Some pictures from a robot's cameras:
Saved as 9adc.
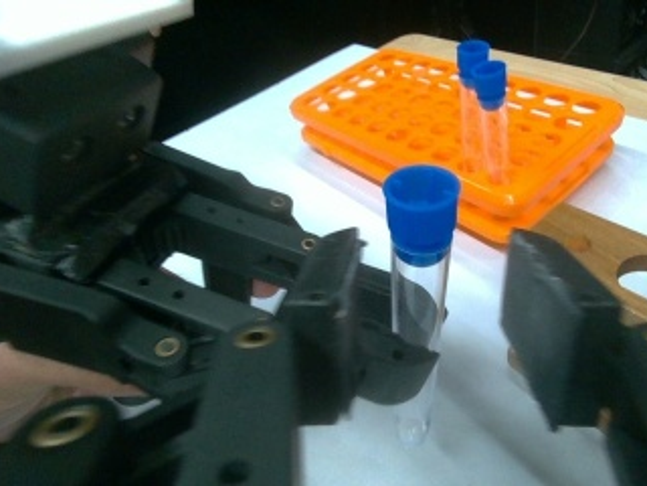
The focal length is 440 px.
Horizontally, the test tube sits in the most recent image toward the right.
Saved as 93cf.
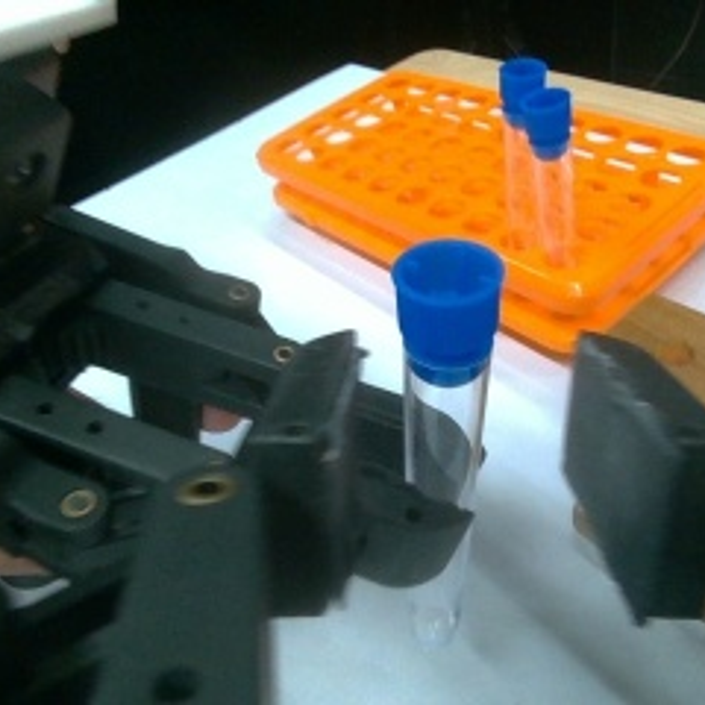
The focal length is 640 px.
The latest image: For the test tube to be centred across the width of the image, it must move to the left.
